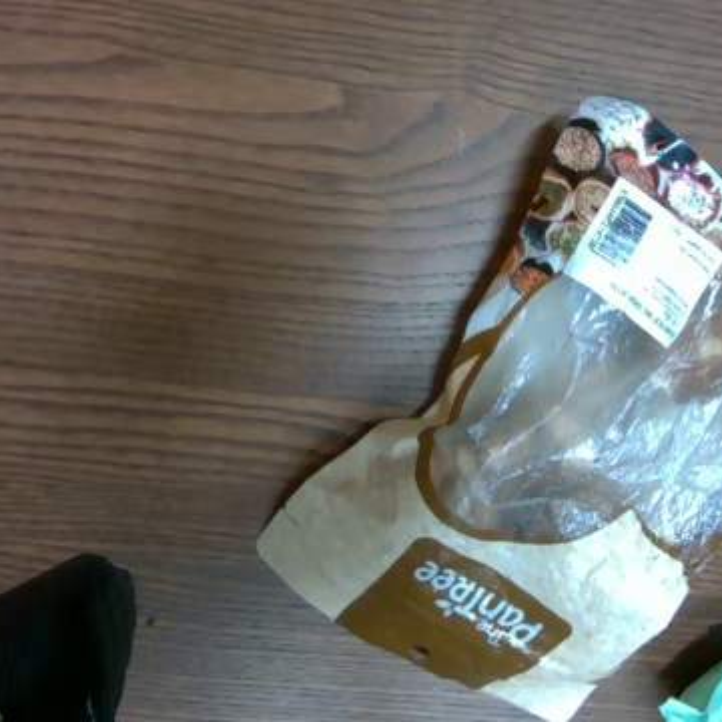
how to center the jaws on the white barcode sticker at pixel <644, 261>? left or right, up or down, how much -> Right: 7.1 cm, up: 0.6 cm.
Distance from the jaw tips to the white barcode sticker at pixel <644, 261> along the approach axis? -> Approximately 14.3 cm.
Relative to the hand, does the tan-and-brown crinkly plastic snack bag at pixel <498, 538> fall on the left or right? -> Right.
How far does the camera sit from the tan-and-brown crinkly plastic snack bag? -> Approximately 22.4 cm.
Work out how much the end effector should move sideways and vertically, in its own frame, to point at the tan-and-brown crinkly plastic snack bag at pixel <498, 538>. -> Right: 2.2 cm, down: 8.0 cm.
